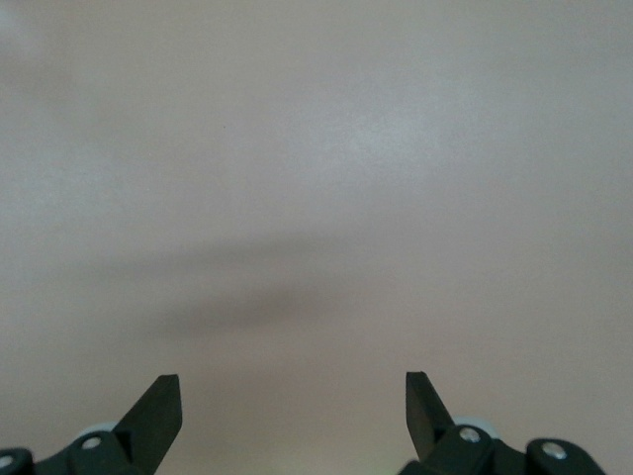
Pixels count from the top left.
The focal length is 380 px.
How far does the spot at (310, 266) lie from the point of view of this shot?
1: 2.56 meters
2: 1.26 meters
3: 0.31 meters
4: 0.62 meters
=> 4
How long would a straight line from the spot at (249, 241) to the spot at (310, 266) be?
1: 0.34 meters
2: 0.19 meters
3: 0.60 meters
4: 0.11 meters
=> 4
What depth does the camera see the spot at (527, 72) at?
1: 0.36 meters
2: 0.57 meters
=> 2
So how far away from us is the spot at (268, 194) in this picture?
1: 0.22 meters
2: 0.36 meters
3: 0.60 meters
4: 0.13 meters
=> 3
i need the depth for the spot at (249, 241)
1: 0.62 meters
2: 0.87 meters
=> 1
Camera distance of the spot at (217, 361)?
1: 0.65 meters
2: 2.75 meters
3: 1.34 meters
=> 1
Looking at this photo, what's the depth of the spot at (601, 375)?
1: 0.36 meters
2: 0.64 meters
3: 0.20 meters
=> 2
